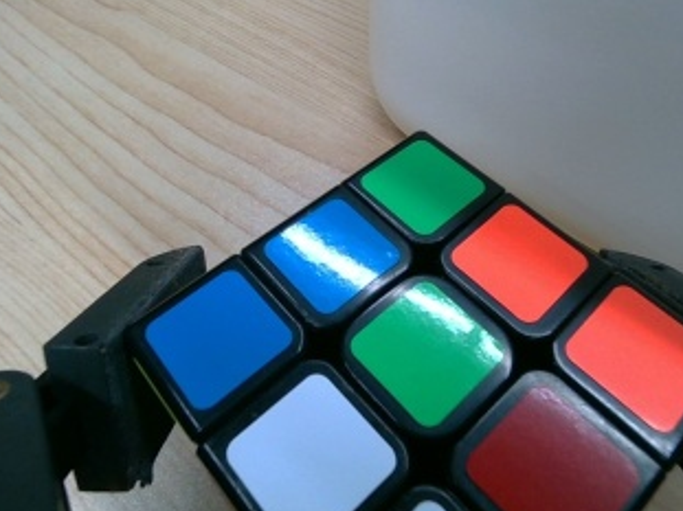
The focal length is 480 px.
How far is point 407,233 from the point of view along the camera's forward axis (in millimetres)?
76

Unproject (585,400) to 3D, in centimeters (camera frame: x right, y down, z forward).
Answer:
(3.2, 1.9, 6.2)

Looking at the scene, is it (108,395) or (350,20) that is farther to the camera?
(350,20)

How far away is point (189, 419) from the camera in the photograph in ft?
0.21

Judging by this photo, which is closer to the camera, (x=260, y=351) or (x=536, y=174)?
(x=260, y=351)

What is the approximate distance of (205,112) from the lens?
6.43 inches

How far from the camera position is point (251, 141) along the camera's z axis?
156mm

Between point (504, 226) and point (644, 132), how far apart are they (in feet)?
0.12

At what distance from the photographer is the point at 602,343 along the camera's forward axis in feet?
0.21

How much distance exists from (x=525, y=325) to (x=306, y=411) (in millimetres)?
33

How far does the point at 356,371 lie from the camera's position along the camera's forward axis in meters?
0.07

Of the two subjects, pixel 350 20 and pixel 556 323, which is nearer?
pixel 556 323

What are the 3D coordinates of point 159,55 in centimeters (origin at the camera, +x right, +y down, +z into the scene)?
(-6.8, -7.4, 18.0)

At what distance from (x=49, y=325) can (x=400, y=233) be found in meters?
0.10

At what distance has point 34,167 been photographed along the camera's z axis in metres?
0.15

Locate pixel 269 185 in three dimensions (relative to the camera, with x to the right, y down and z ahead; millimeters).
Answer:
(-22, -21, 147)

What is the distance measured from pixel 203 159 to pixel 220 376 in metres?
0.10

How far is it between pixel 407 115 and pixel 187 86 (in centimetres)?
8.6

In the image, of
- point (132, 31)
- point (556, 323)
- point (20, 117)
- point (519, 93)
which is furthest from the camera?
point (132, 31)

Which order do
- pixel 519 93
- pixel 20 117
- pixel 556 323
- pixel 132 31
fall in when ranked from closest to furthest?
pixel 556 323 < pixel 519 93 < pixel 20 117 < pixel 132 31

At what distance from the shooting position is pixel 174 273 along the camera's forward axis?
3.42 inches

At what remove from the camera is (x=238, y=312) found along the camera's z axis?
71 mm
